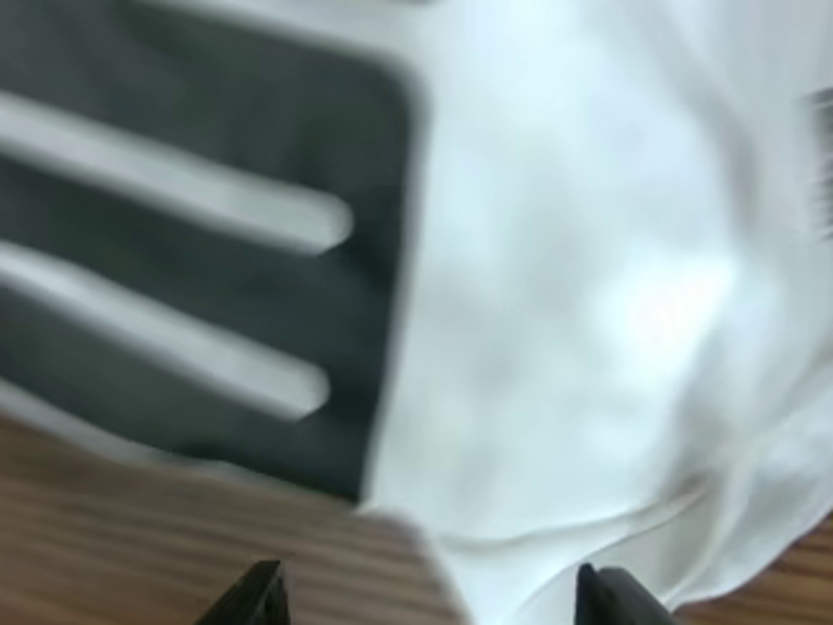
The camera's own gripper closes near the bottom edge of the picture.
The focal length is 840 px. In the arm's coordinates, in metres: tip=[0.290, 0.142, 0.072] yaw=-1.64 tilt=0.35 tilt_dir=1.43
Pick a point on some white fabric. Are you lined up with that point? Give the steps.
White fabric: at (656, 335)
Spot straight below the gripper: (595, 324)
Offset right in the image ~ 0.012 m
Offset up in the image ~ 0.000 m
Image right, in the arm's axes = (cos(yaw), sin(yaw)) = (cos(-1.64), sin(-1.64)) = (-0.069, -0.998)
Image up, in the arm's axes = (-sin(yaw), cos(yaw)) = (0.998, -0.069)
Move = offset right * image right + offset up * image up = 0.012 * (-0.069, -0.998) + 0.000 * (0.998, -0.069) = (-0.001, -0.012) m
Target = tip + move = (0.290, 0.142) + (-0.001, -0.012) = (0.289, 0.130) m
Distance to move = sqrt((-0.001)**2 + (-0.012)**2) = 0.012 m
Lined up (within 0.02 m)? 0.012 < 0.02, so yes
